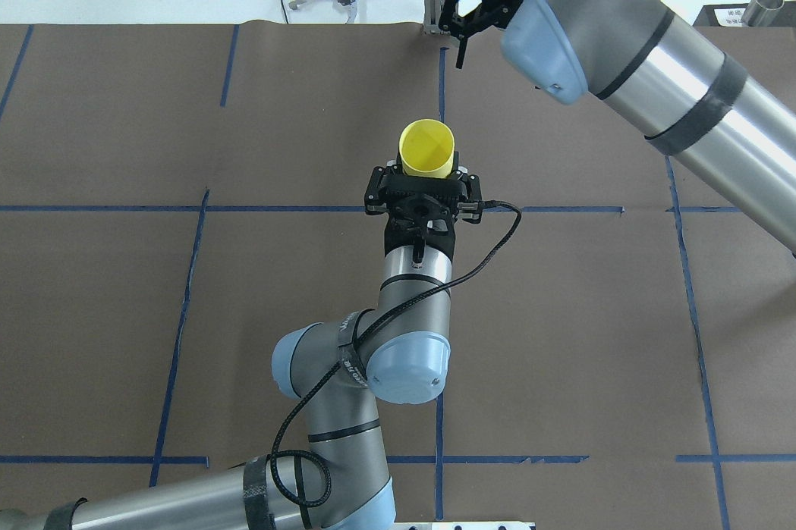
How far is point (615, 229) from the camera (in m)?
0.890
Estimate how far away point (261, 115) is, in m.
0.962
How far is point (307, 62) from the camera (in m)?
1.013
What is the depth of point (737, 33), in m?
1.034
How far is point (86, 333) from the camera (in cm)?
81.7
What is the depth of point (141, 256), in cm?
86.1
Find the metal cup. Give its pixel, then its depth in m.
(759, 14), 1.077 m
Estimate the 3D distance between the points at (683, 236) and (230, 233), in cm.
75.4
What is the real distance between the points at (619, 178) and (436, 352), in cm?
57.7
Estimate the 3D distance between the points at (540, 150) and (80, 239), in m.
0.784
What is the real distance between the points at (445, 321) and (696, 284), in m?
0.515
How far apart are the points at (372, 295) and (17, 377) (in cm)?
53.8
